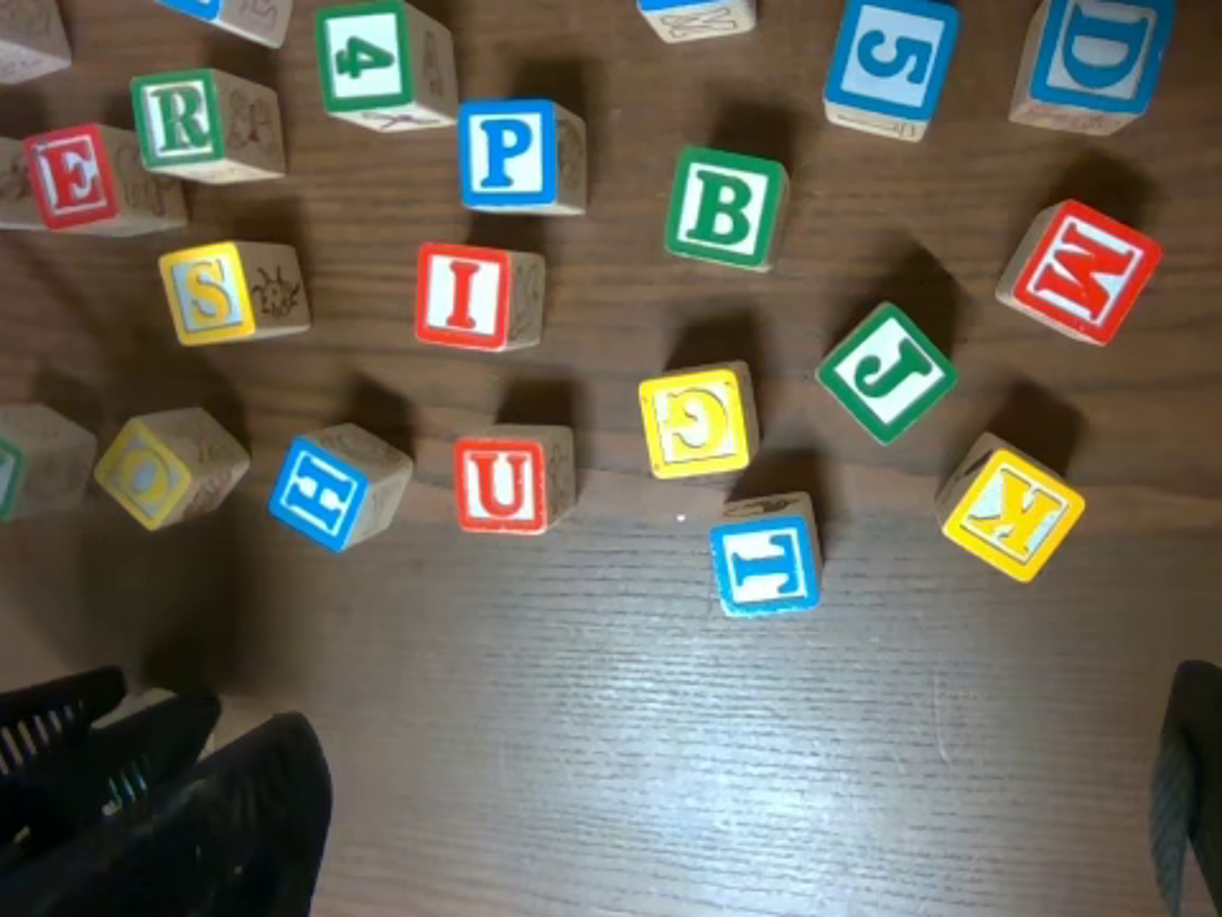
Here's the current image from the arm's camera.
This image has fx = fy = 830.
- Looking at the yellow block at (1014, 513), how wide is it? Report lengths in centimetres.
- 3.0 centimetres.
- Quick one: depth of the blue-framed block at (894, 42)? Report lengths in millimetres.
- 219 millimetres.
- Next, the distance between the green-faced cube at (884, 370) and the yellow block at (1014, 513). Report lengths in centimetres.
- 5.6 centimetres.
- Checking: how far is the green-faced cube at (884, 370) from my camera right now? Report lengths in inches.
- 9.3 inches.
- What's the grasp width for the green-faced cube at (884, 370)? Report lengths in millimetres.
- 30 millimetres.
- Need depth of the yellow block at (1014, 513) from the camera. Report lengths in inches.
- 9.4 inches.
